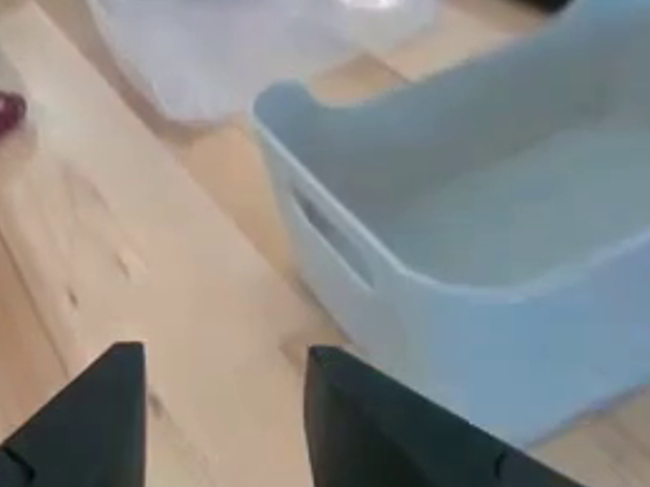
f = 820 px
the point at <360, 448> z-depth (cm)	8.6
camera depth of the point at <18, 207> (cm)	40.5
the point at <515, 279> distance from lens (cm)	33.5
Euclidean the point at <646, 382>–the point at <136, 81> (cm)	31.1
